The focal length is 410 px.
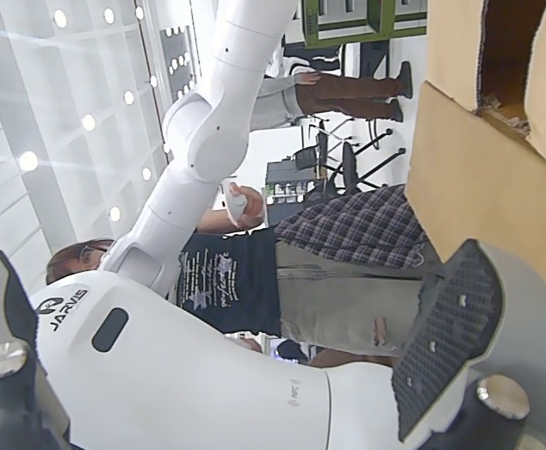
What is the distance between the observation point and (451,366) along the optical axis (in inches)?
3.34

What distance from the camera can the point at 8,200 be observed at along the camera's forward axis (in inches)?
180.62

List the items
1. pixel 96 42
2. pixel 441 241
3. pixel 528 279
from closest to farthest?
pixel 528 279
pixel 441 241
pixel 96 42

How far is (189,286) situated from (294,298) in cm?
29.5

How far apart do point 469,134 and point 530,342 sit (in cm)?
24.3

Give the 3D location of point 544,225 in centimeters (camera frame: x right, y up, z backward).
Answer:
(13.2, -0.1, -21.0)

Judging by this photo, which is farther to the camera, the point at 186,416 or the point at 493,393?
the point at 186,416

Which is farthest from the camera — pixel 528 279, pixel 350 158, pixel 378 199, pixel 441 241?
pixel 350 158

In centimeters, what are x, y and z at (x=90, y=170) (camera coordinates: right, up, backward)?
(-269.8, 79.1, -578.3)

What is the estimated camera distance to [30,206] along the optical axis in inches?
192.10

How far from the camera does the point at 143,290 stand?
0.541 meters

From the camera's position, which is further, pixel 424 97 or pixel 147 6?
pixel 147 6

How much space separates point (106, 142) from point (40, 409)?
6666 mm

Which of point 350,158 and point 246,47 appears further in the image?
point 350,158

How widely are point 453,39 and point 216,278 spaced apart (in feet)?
2.946

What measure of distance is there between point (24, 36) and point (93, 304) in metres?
5.647

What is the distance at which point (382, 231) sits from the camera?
104.1 cm

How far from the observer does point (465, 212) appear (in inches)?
11.88

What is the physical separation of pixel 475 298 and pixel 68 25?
665.1 cm

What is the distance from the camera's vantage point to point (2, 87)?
180.80 inches

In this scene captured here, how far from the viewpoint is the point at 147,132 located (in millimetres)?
7024

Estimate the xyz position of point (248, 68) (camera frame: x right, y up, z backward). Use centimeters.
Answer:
(-3.4, 19.4, -51.1)

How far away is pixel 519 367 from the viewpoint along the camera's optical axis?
3.12 inches
